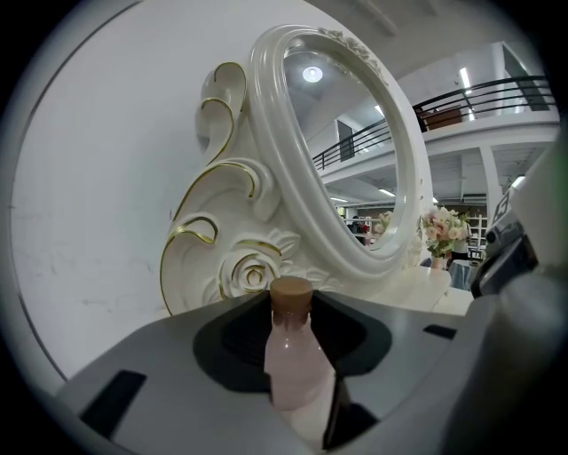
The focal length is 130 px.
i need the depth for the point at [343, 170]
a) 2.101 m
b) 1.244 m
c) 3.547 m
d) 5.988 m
c
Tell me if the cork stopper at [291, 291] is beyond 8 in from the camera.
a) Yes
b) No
b
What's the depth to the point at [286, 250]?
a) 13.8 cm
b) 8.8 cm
a
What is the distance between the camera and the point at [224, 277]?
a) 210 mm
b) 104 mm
b
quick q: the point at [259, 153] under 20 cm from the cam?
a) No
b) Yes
b
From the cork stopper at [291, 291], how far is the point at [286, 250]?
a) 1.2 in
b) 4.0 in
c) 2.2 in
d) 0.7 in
c
